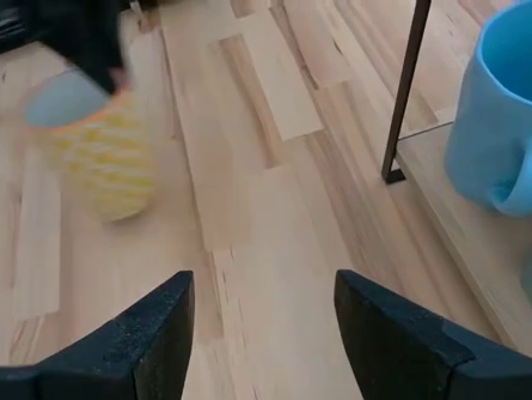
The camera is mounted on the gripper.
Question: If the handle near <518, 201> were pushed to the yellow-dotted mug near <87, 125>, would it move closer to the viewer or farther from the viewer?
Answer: Farther.

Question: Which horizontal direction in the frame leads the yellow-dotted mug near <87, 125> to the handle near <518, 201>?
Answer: Right.

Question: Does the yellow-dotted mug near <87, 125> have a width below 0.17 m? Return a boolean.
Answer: True

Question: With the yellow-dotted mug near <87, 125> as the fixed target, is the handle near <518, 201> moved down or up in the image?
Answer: Up.

